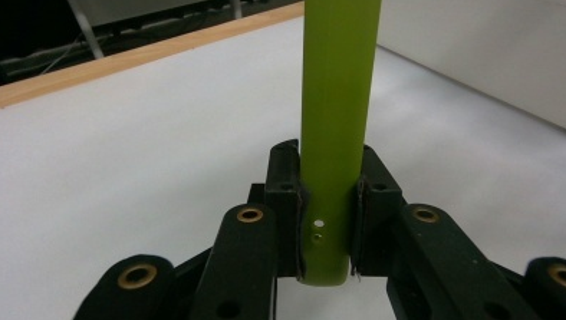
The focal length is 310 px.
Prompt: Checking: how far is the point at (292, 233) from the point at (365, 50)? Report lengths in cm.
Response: Approximately 4.9 cm

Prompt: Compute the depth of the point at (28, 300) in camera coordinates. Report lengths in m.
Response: Approximately 0.171 m

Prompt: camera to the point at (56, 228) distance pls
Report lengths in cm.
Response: Approximately 20.3 cm

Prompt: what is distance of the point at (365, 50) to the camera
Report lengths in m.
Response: Approximately 0.071 m

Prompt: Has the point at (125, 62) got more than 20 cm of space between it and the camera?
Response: Yep

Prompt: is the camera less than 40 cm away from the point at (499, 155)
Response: Yep

